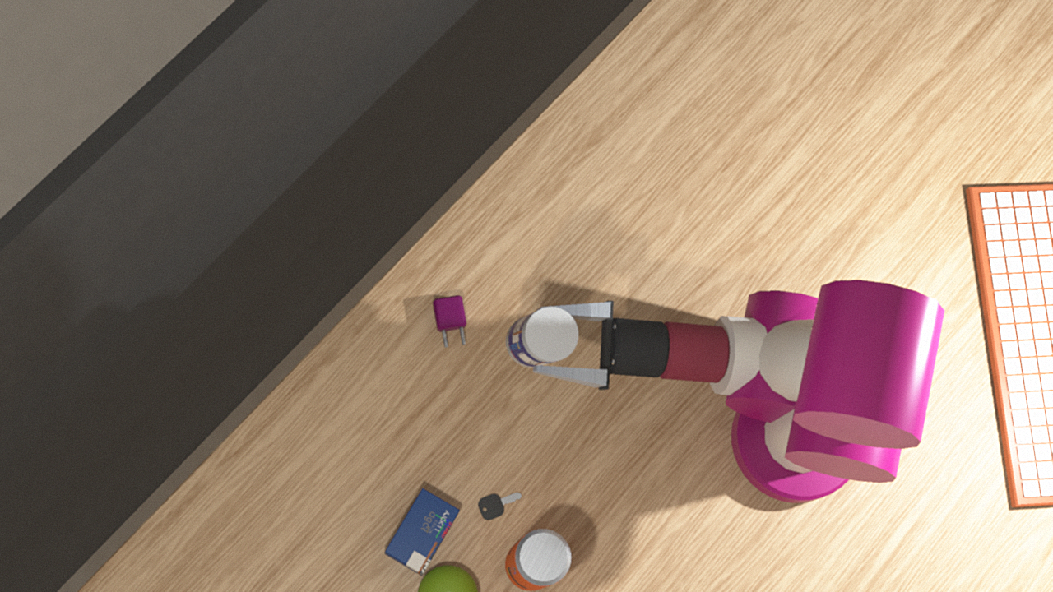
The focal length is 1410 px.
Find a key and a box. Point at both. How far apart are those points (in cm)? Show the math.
Key: pixel (495, 505), depth ≈ 146.2 cm
Box: pixel (422, 532), depth ≈ 141.4 cm
Offset across the image ≈ 7.5 cm
Depth offset = 146.2 - 141.4 = 4.8 cm
Straight-line distance = √(offset across the image² + depth offset²) = √(7.5² + 4.8²) = 8.9 cm
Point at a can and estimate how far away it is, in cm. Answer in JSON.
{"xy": [538, 560], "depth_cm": 132.3}
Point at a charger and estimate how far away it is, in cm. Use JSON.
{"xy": [450, 316], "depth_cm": 148.9}
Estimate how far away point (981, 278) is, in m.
1.564
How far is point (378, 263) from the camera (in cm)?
236.1
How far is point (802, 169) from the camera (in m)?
1.587
